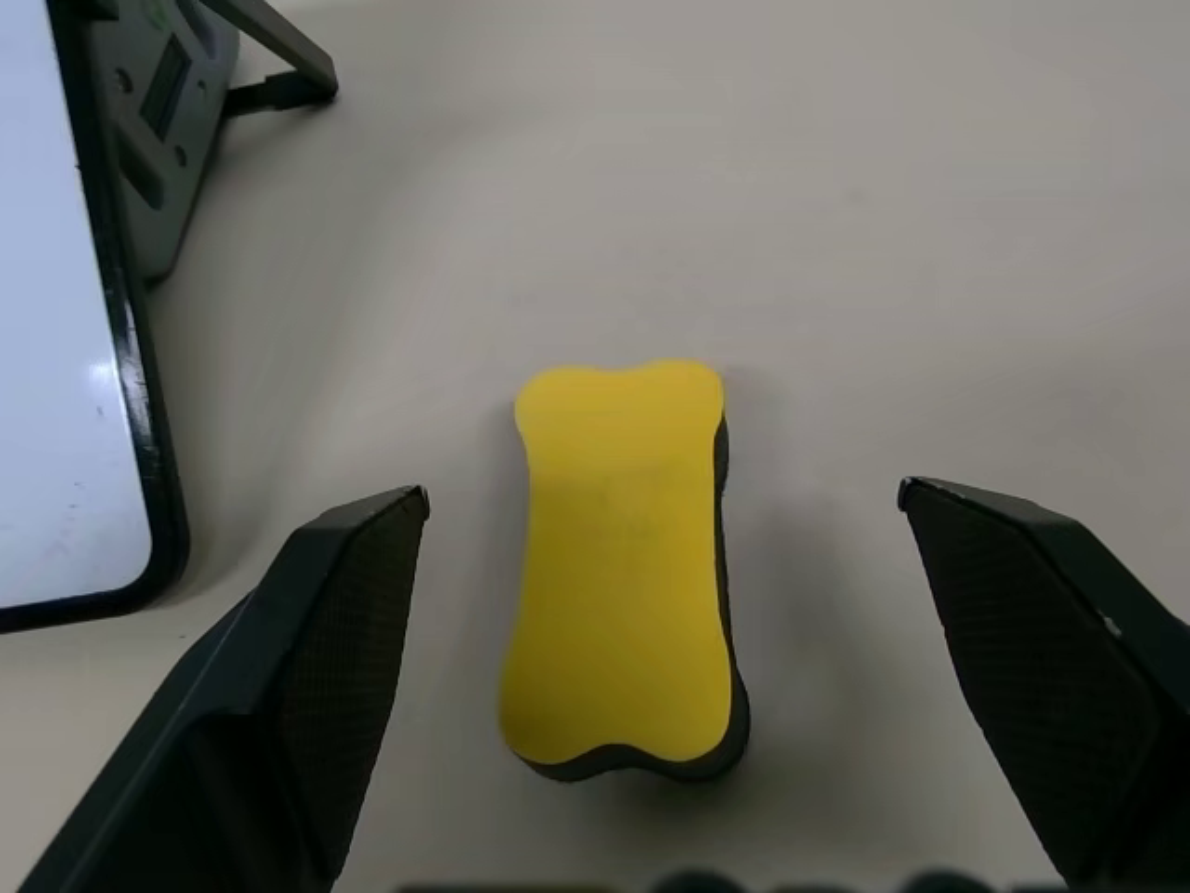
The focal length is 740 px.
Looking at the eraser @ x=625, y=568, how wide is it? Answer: 2.9 cm
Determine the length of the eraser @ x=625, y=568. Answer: 6.3 cm
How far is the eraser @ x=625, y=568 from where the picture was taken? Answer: 10.7 cm
